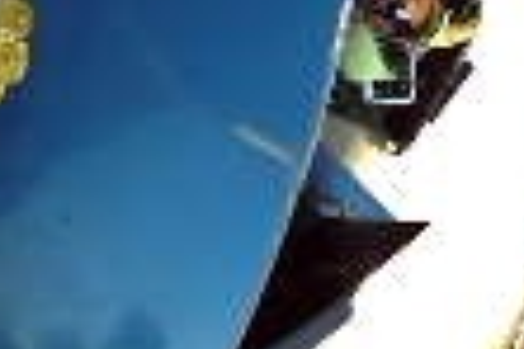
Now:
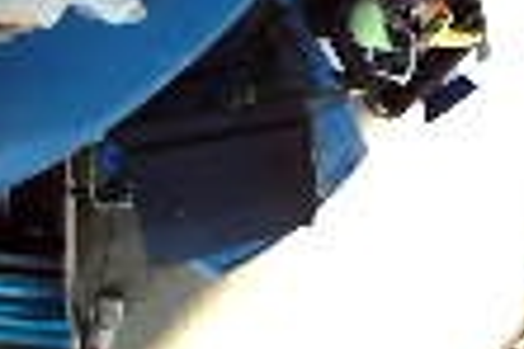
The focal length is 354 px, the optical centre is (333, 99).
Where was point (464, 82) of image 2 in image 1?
[464, 67]
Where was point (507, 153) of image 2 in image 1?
[507, 120]
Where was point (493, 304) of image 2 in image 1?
[515, 263]
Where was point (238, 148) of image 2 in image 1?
hidden
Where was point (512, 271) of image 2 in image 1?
out of view
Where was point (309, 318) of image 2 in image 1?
[348, 348]
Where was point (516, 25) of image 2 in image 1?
out of view
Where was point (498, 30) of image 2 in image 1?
out of view
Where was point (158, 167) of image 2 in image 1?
out of view
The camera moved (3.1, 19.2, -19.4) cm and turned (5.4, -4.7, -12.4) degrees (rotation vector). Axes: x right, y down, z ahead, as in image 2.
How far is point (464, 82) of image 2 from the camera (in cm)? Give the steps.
In image 1: (464, 67)
Lens distortion: too large to triangulate
Depth ≈ 151.9 cm
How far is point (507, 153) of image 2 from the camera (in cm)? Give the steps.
In image 1: (507, 120)
Lens distortion: too large to triangulate
Depth ≈ 188.7 cm
